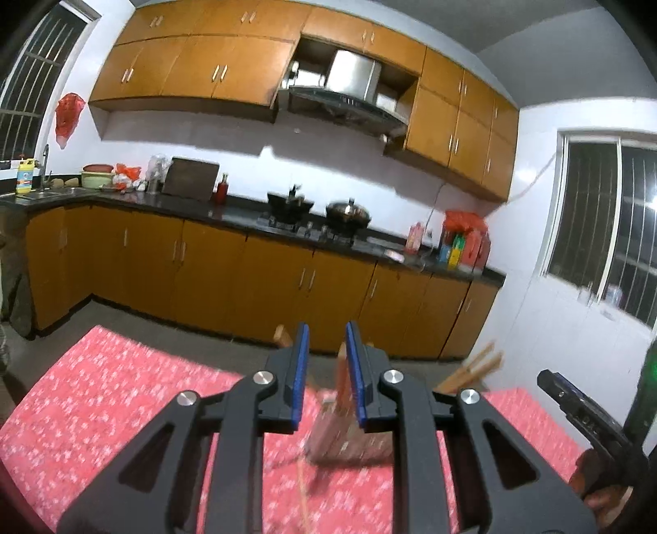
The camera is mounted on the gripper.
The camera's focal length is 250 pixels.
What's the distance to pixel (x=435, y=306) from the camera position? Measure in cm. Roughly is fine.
About 167 centimeters.
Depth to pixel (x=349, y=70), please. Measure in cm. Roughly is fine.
About 136 centimeters.
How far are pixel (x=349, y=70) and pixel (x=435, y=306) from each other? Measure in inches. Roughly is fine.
About 70 inches.
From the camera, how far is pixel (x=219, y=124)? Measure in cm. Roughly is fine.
About 160 centimeters.
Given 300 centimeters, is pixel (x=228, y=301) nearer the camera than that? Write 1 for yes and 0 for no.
1
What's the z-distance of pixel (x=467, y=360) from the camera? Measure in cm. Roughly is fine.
About 192 centimeters.
